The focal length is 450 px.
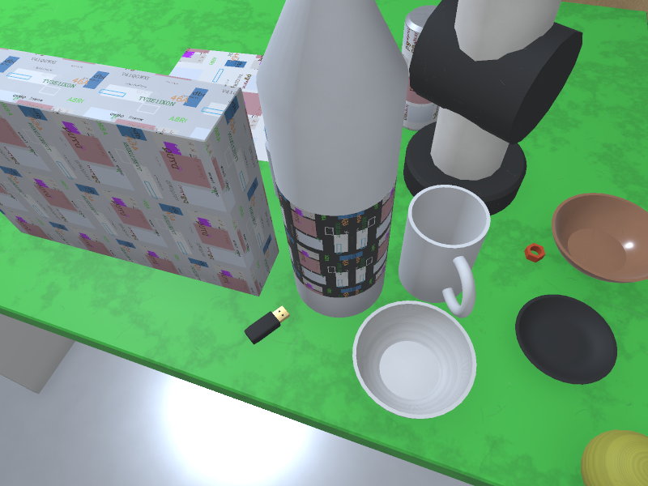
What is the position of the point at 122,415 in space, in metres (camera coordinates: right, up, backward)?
(-0.534, -0.457, -1.205)

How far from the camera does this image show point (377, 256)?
364 mm

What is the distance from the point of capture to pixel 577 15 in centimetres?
69.8

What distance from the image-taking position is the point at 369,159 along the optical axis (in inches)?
10.46

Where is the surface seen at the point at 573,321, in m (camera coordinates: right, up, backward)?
(0.225, -0.071, -0.411)

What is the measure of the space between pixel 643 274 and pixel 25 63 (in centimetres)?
54.3

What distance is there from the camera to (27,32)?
2.449 ft

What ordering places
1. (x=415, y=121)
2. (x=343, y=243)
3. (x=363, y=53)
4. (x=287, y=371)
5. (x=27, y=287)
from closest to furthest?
1. (x=363, y=53)
2. (x=343, y=243)
3. (x=287, y=371)
4. (x=27, y=287)
5. (x=415, y=121)

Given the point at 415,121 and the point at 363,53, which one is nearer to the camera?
the point at 363,53

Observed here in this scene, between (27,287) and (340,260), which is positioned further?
(27,287)

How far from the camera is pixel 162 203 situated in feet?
1.169

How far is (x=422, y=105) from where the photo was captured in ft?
1.744

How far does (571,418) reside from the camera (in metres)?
0.367

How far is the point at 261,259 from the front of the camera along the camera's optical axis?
1.396 feet

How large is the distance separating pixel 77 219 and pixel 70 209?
0.015 m

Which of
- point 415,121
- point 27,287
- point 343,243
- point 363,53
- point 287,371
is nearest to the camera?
point 363,53

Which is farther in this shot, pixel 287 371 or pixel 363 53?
pixel 287 371

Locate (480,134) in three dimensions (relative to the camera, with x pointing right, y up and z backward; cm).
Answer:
(14.6, 10.0, -42.2)

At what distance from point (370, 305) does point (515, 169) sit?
8.39 inches

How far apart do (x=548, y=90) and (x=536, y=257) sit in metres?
0.157

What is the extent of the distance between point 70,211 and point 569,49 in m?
0.452

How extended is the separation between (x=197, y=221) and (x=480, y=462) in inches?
11.46

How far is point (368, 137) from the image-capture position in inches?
9.87
